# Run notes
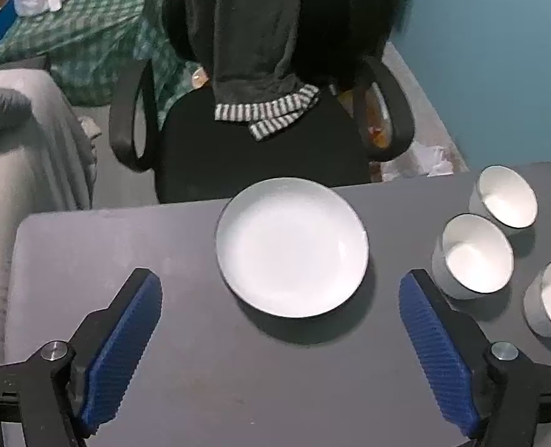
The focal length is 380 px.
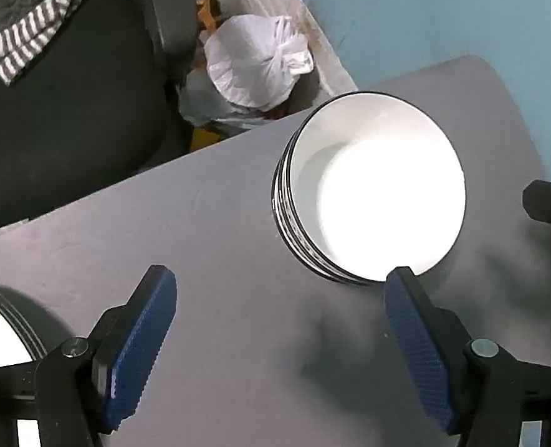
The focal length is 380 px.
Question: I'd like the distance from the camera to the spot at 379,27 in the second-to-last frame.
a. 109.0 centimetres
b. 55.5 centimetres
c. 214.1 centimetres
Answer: a

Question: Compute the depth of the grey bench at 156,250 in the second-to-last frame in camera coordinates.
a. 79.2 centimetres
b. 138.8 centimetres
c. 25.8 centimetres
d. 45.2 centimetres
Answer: d

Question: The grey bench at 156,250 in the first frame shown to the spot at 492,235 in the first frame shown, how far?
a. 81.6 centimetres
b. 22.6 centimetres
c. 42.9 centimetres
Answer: c

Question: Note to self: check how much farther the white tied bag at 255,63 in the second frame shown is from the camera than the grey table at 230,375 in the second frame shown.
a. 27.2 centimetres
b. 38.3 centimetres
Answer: b

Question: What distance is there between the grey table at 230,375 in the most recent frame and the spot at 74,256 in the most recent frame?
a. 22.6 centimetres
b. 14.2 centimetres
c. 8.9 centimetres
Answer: b

